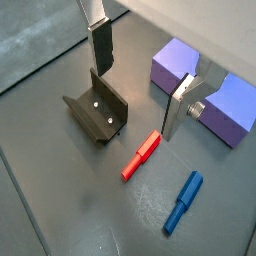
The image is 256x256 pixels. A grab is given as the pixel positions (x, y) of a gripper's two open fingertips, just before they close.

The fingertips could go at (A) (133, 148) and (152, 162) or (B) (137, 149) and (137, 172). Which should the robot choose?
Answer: A

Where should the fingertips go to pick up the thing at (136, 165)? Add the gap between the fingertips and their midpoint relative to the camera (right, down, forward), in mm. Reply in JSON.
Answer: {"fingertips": [[133, 148], [149, 166]], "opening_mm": 43, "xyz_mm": [32, 45, 317]}

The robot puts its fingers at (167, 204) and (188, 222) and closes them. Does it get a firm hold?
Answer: Yes

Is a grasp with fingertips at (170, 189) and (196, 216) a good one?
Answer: Yes

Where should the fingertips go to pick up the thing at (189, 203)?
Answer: [[172, 191], [192, 214]]

